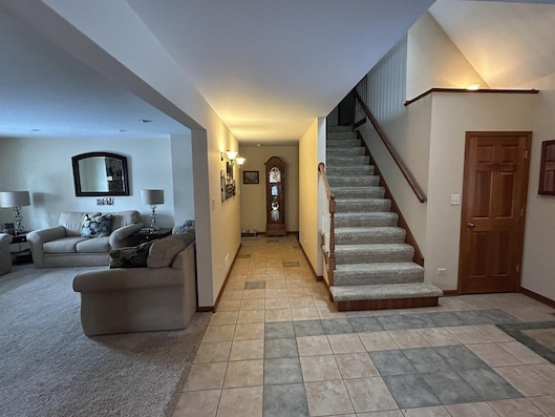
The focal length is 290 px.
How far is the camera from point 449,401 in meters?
1.89

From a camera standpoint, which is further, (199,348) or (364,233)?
(364,233)

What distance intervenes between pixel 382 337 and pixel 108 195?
567 centimetres

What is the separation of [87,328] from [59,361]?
1.30 ft

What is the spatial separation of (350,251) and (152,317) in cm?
241

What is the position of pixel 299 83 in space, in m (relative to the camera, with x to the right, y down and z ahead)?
(0.21, -1.12, 2.58)

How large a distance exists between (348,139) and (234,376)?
16.6 ft

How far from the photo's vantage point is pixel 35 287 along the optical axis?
425cm

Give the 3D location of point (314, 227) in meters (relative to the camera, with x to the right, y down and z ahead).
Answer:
(0.58, 0.29, 4.42)

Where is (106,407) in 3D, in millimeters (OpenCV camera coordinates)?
(-1146, 1338, 2013)

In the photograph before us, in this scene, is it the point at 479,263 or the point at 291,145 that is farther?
the point at 291,145

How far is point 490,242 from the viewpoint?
11.6ft

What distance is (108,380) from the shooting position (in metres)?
2.27

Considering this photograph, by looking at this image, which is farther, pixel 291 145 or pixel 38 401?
pixel 291 145

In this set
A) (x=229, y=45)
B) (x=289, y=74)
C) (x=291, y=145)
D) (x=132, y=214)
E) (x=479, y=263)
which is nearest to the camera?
(x=229, y=45)

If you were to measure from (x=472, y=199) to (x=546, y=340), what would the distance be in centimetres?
164

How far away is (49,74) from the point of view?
244cm

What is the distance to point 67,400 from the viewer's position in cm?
209

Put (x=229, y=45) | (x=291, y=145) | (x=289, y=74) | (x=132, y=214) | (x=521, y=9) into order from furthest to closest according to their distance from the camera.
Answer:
(x=291, y=145)
(x=132, y=214)
(x=521, y=9)
(x=289, y=74)
(x=229, y=45)

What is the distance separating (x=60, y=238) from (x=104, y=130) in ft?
6.94

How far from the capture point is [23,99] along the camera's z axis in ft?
10.3

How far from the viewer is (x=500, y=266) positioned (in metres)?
3.58

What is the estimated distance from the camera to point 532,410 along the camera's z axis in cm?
179
